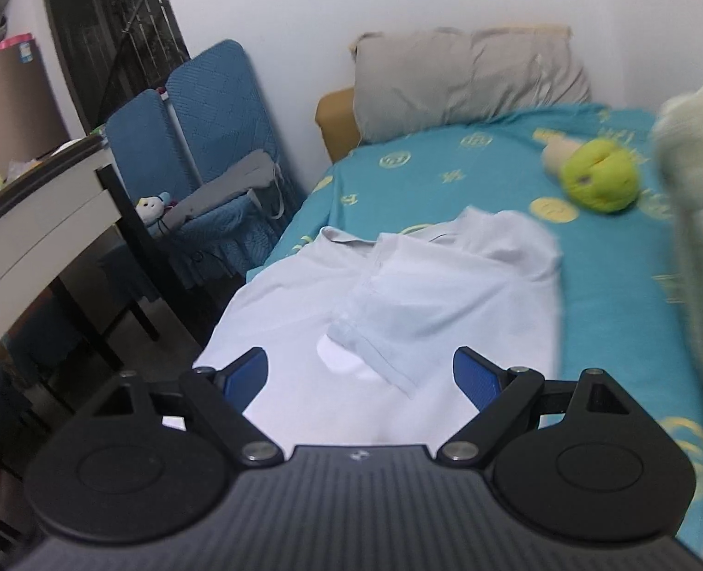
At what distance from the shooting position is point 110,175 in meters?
0.573

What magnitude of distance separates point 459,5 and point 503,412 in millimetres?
1151

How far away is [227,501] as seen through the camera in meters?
0.044

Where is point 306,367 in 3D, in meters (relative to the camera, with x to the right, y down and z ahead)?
(-0.043, 0.078, 0.319)

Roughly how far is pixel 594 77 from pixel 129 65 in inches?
75.42

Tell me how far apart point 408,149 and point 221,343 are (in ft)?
2.051

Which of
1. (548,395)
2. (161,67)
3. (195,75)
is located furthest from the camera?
(161,67)

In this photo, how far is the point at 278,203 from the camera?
0.972m

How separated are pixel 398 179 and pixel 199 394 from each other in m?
0.638

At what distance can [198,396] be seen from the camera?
76mm

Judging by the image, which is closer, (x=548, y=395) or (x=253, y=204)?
(x=548, y=395)

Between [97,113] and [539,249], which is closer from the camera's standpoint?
[539,249]

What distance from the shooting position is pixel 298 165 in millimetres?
1211

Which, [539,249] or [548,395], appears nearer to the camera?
[548,395]

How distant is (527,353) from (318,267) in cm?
28.6

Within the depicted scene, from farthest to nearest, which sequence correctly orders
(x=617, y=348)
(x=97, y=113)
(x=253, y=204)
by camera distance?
(x=97, y=113) > (x=253, y=204) > (x=617, y=348)

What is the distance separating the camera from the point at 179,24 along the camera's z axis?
90.6cm

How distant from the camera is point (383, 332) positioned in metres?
0.314

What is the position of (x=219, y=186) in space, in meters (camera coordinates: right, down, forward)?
(-0.435, -0.321, 1.035)

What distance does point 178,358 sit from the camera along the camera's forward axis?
3.737 ft

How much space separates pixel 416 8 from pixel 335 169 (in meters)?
0.603

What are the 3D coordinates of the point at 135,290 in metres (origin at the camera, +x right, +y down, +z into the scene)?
(-0.808, 0.026, 1.103)

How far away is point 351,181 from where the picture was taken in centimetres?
71.2
